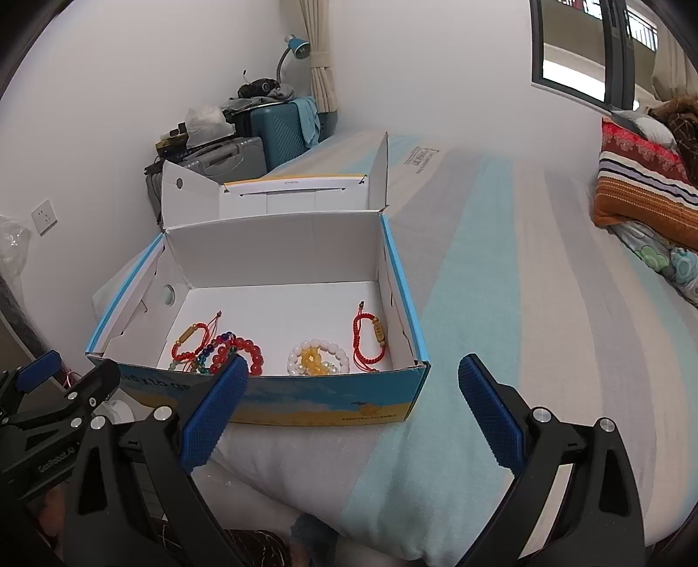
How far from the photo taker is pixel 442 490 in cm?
19.4

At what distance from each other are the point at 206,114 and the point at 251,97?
28.5cm

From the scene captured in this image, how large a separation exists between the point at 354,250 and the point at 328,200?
9.13 inches

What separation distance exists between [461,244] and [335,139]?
0.94 m

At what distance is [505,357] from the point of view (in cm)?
30.1

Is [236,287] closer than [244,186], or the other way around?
[236,287]

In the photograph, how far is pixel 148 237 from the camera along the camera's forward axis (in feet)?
2.71

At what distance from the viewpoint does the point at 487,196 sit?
727 millimetres

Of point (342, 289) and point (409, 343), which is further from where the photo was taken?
point (342, 289)

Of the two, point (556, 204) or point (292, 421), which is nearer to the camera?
point (292, 421)

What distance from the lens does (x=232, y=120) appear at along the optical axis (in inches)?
34.69

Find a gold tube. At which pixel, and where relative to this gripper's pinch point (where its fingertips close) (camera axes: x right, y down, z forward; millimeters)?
(186, 335), offset (-245, 37, 197)

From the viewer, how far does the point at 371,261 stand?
0.39 metres

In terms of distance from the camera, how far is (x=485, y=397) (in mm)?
84

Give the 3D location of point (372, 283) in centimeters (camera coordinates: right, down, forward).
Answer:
(2.5, -0.1, 41.3)

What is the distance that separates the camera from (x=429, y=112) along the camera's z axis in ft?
3.42

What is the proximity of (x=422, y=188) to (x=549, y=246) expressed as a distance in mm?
406

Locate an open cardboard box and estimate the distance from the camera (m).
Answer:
(332, 400), 0.203 m

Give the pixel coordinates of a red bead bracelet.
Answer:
(246, 346)

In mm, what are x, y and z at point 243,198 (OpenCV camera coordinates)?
(-255, -193, 547)
